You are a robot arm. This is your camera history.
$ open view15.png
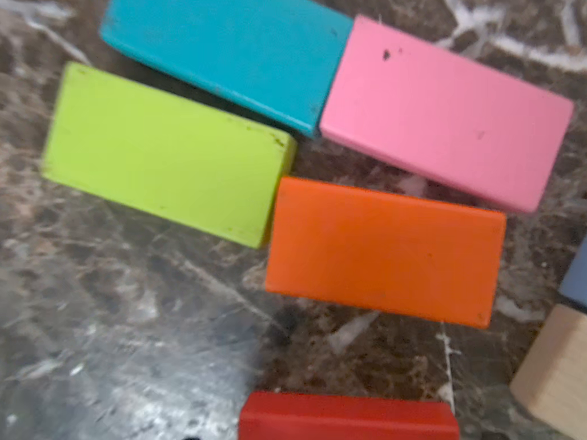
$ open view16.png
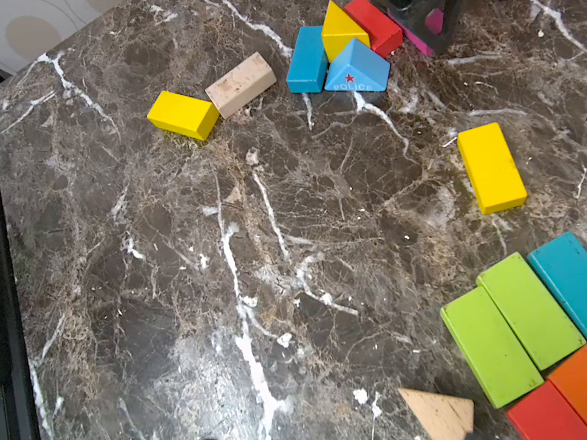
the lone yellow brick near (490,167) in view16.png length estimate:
6.2 centimeters
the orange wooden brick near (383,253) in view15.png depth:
10.0 centimeters
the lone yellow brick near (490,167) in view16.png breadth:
3.2 centimeters
